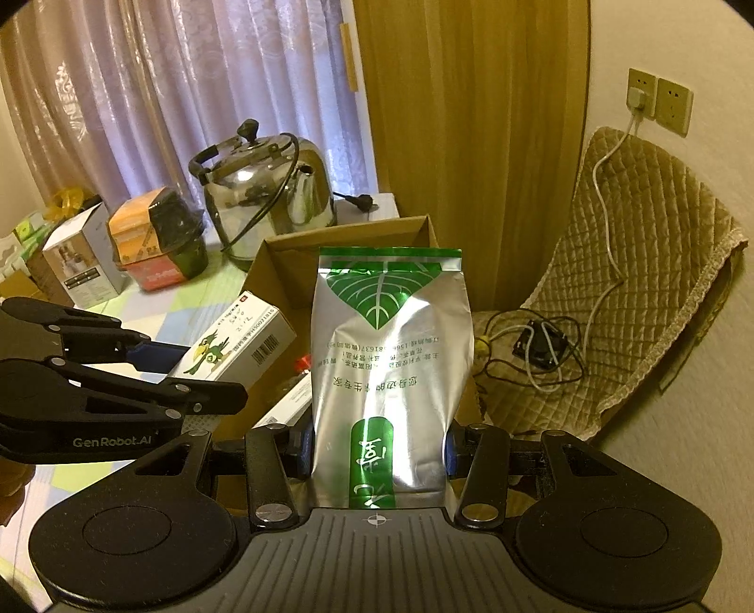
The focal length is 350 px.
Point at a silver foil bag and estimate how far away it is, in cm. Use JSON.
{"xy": [391, 339], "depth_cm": 13.1}
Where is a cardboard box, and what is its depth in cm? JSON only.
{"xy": [349, 236], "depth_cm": 42.1}
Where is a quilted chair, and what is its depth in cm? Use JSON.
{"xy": [651, 283], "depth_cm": 46.6}
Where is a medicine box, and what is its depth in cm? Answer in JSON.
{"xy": [233, 342], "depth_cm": 19.0}
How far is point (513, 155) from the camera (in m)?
0.691
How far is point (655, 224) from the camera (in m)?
0.437
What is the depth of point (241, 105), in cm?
124.2
